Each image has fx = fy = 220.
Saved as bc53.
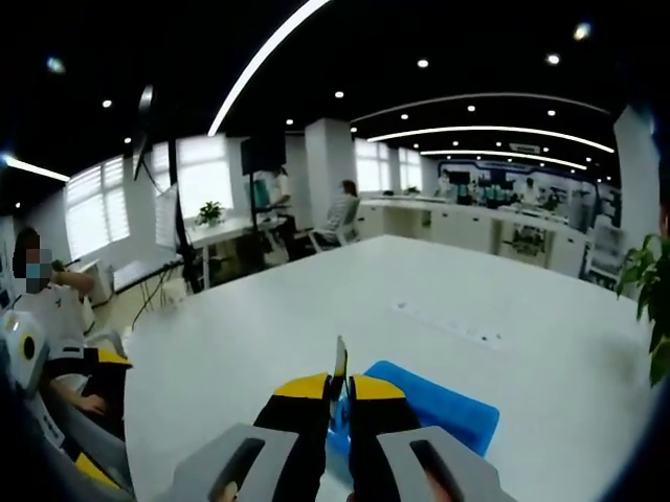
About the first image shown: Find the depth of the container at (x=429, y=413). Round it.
21cm, roughly.
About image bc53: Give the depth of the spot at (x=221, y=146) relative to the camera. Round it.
Roughly 373cm.
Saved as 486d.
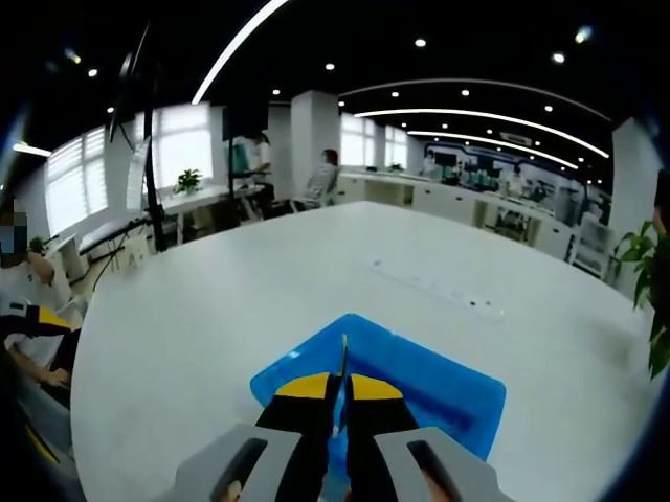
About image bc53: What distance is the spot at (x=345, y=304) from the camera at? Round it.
The spot at (x=345, y=304) sits about 51cm away.
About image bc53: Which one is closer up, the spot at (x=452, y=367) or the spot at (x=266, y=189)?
The nearer one is the spot at (x=452, y=367).
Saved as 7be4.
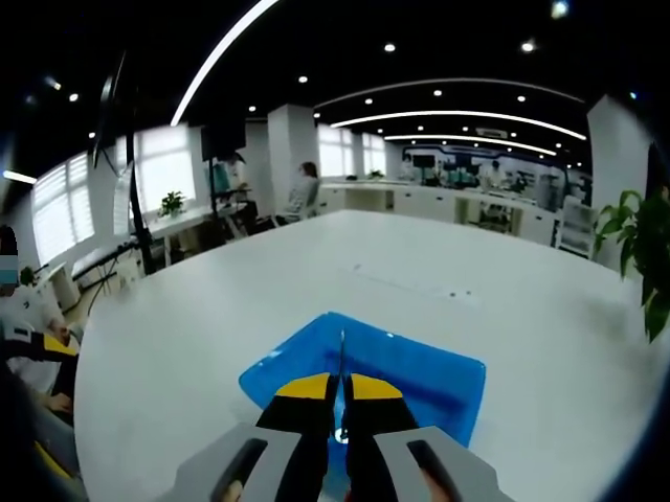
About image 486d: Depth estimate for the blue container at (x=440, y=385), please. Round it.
The blue container at (x=440, y=385) sits about 16cm away.
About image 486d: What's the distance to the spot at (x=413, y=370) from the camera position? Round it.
About 18cm from the camera.
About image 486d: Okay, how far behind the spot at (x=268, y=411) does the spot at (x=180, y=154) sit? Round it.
Depth difference is 306cm.
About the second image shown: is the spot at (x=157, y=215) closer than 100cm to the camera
Yes
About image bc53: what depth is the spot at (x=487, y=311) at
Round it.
That's 41cm.
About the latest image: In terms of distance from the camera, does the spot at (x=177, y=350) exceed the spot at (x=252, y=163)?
No
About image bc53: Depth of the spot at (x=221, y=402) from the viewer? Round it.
That's 24cm.
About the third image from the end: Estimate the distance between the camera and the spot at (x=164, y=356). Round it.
Somewhere near 32cm.
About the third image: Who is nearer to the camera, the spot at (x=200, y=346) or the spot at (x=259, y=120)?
It looks like the spot at (x=200, y=346) is nearer.
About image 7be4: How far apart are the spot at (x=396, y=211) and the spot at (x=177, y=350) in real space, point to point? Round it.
Close to 278cm.
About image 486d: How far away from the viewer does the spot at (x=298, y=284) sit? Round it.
Approximately 36cm.
